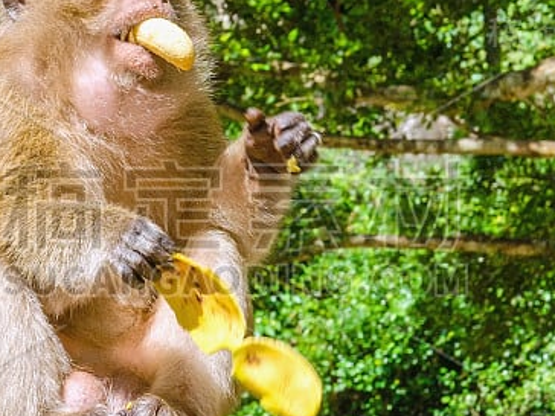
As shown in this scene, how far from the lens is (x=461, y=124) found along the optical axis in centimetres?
734

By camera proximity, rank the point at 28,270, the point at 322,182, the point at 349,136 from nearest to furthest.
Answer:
the point at 28,270, the point at 349,136, the point at 322,182

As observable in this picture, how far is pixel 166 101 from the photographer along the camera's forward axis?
3.98 metres

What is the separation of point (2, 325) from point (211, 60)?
131cm

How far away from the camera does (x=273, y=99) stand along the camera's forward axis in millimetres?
7423

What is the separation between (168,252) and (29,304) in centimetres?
45

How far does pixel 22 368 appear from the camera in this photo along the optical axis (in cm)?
348

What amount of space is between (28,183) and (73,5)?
689mm

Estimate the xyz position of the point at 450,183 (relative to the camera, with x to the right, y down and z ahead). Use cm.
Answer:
(124, -17, 907)

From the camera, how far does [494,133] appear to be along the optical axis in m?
8.01

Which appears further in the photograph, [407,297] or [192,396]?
[407,297]

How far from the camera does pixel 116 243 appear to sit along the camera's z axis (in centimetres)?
345

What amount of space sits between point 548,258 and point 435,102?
1.53 metres

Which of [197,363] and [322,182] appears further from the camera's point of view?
[322,182]

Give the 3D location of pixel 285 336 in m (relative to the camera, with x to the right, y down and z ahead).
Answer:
(0.06, 0.96, 9.41)

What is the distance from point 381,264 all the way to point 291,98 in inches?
104

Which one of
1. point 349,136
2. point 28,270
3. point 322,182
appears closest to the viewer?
point 28,270

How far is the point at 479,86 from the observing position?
7381mm

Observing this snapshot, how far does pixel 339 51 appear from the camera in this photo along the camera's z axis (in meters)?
7.14

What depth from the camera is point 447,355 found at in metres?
9.41

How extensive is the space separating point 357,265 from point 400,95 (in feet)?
9.61

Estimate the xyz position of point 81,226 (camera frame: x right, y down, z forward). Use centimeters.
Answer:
(-56, 5, 354)

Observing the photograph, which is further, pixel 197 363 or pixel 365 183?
pixel 365 183
